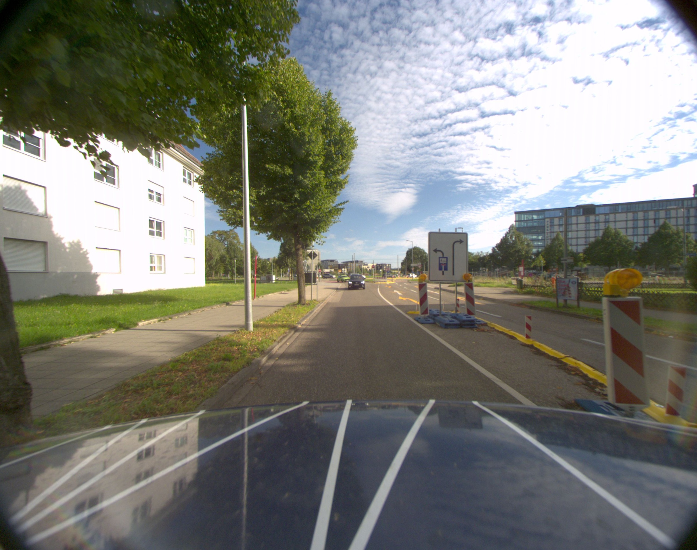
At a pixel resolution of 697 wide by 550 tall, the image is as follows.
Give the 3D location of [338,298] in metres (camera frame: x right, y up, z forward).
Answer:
(-0.83, -1.49, 17.52)

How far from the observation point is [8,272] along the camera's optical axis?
10665mm

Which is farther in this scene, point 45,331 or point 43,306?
point 43,306

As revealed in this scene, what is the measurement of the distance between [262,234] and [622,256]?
81.1 meters

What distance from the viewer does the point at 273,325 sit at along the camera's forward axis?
765 cm

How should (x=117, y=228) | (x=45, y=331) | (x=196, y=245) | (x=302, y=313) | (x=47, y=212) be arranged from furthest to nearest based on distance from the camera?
(x=196, y=245) > (x=117, y=228) > (x=47, y=212) > (x=302, y=313) > (x=45, y=331)

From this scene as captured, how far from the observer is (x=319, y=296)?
60.9ft

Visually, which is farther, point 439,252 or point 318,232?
point 318,232

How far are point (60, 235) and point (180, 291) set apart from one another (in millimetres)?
6849

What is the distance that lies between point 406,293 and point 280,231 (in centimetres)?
1220

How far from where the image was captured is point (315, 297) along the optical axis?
1756 centimetres

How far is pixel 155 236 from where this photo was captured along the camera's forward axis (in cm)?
1882

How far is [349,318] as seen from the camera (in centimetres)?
975

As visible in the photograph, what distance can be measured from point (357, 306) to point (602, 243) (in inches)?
3042

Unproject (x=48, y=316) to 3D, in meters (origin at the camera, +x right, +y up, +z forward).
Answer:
(-9.51, -1.23, 7.72)

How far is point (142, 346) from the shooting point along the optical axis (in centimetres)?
541

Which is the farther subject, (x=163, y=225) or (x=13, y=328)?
(x=163, y=225)

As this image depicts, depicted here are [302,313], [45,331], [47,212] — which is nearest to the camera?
[45,331]

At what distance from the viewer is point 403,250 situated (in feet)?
26.1

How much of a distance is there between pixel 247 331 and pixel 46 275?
13.6 meters

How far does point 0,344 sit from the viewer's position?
4984 millimetres

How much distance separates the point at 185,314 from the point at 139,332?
2.17 m

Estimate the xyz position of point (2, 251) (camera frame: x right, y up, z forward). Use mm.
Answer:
(-14782, 1119, 10417)
